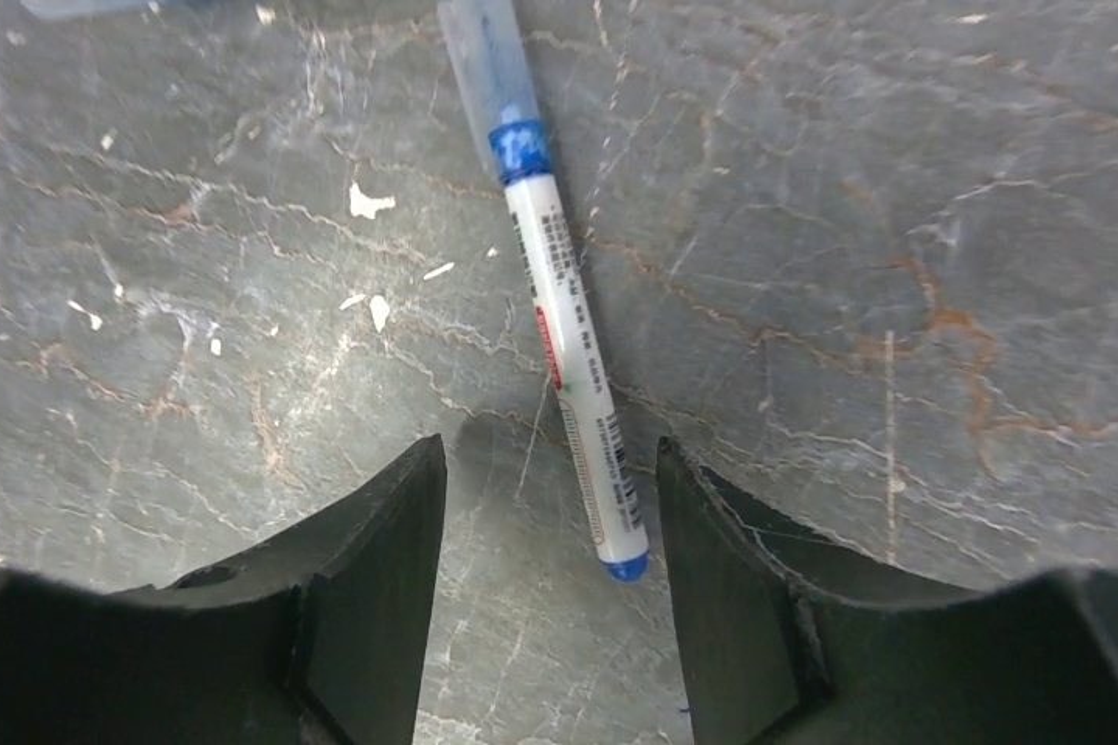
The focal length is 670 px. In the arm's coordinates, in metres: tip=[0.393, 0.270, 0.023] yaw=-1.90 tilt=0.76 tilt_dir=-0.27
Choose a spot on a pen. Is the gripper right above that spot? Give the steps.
Pen: at (482, 34)
Where the gripper would land: (554, 439)
Gap right in the image ≈ -0.015 m
Gap up in the image ≈ 0.090 m
Image right, in the arm's axes = (cos(yaw), sin(yaw)) = (cos(-1.90), sin(-1.90)) = (-0.323, -0.946)
Image up, in the arm's axes = (-sin(yaw), cos(yaw)) = (0.946, -0.323)
Move = gap right * image right + gap up * image up = -0.015 * (-0.323, -0.946) + 0.090 * (0.946, -0.323) = (0.090, -0.015) m
Target = tip + move = (0.393, 0.270) + (0.090, -0.015) = (0.483, 0.255) m
Distance to move = sqrt(0.090^2 + (-0.015)^2) = 0.091 m
Lined up (within 0.02 m)? 0.091 >= 0.02, so no
